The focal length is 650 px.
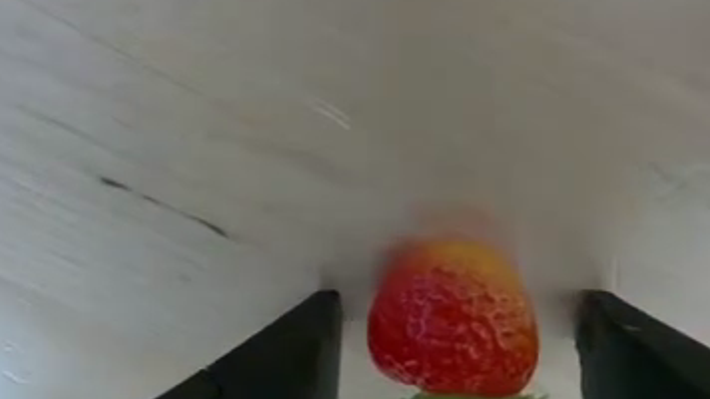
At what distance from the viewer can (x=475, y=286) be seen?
92 mm

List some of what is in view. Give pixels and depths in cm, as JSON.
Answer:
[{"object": "small red textured strawberry", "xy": [451, 320], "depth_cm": 9.1}]

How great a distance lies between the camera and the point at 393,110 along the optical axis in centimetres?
8.7

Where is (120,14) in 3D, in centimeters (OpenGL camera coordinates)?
(-3.0, 2.4, -8.5)

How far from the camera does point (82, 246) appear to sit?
0.344ft

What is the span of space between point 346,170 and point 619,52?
40 mm

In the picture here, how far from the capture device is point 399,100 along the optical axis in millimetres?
87

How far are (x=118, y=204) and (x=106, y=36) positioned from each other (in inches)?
0.98

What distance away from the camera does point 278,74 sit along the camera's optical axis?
87mm

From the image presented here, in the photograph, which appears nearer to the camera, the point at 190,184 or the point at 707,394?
the point at 707,394

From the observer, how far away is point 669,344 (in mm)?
79

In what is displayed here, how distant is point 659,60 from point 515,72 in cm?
1.9

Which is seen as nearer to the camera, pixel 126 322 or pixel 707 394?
pixel 707 394

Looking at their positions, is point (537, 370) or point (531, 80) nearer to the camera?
point (531, 80)

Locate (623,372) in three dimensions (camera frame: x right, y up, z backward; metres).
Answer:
(0.036, -0.023, -0.083)

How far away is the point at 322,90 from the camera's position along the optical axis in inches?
3.43

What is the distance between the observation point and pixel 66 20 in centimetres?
8.6
